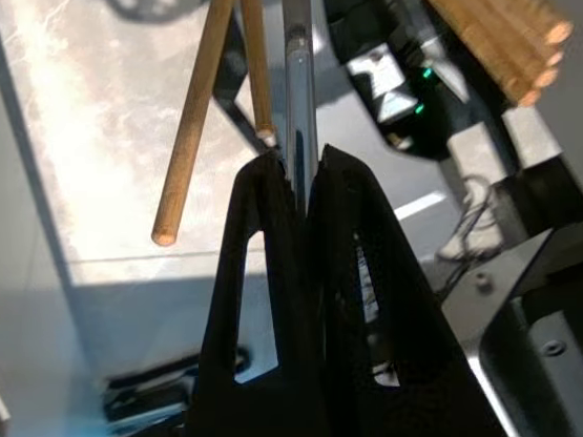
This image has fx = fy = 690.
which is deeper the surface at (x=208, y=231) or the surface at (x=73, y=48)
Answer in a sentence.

As for the surface at (x=208, y=231) and the surface at (x=73, y=48), the farther away is the surface at (x=208, y=231).

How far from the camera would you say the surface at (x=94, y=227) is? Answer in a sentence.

Looking through the camera, the surface at (x=94, y=227) is about 115.9 cm away.

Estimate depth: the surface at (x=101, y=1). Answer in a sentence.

The surface at (x=101, y=1) sits 87.1 cm from the camera.

